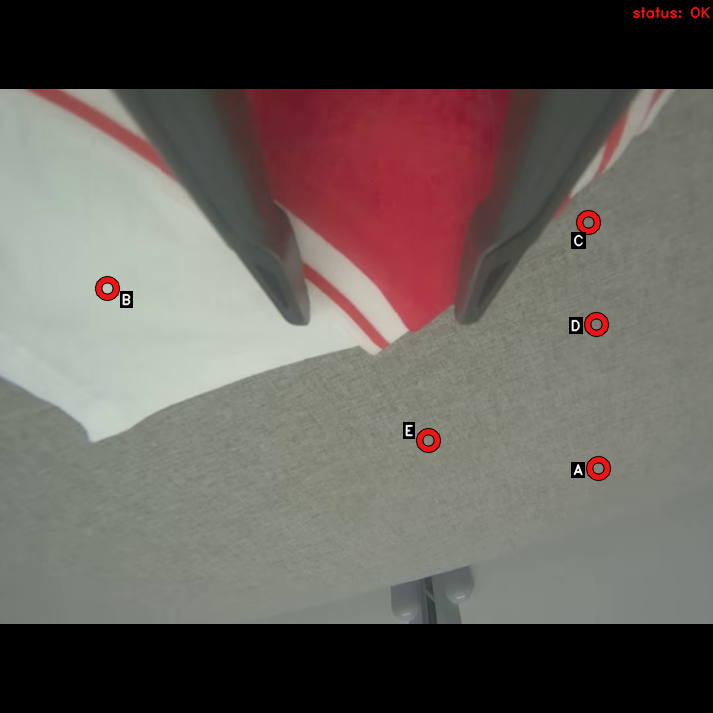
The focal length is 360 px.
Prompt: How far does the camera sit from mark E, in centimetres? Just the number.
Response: 15.3

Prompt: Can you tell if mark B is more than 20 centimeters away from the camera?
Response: no

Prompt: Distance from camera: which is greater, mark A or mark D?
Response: mark A

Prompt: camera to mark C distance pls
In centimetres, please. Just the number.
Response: 10.6

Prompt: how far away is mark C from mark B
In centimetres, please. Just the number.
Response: 15.4

